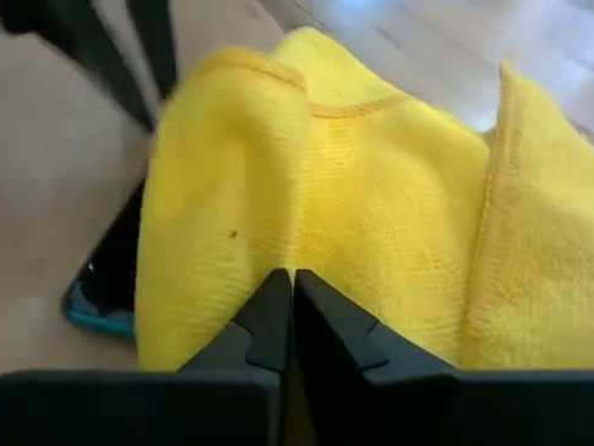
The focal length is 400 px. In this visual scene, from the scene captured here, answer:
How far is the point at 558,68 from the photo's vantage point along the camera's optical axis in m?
0.240

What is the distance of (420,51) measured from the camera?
24.7cm

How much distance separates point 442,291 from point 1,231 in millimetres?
152

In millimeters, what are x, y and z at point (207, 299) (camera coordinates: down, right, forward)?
(19, -22, 97)

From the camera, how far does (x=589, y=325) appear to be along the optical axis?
119 millimetres

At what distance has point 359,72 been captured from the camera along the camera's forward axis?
0.178 m

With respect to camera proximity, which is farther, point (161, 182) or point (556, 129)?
point (556, 129)

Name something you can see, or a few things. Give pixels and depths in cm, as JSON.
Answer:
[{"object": "dark tablet", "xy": [110, 291], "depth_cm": 12.2}]

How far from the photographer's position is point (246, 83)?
0.400 ft

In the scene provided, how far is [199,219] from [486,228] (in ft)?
0.292

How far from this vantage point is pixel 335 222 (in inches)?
4.85

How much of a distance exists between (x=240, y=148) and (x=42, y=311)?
0.263ft

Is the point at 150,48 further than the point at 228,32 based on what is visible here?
No

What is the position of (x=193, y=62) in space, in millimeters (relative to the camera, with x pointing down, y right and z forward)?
(-91, -59, 223)

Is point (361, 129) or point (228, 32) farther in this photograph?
point (228, 32)

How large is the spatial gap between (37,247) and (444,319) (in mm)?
135

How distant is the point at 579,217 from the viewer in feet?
0.442

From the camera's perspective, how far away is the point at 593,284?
0.125 metres
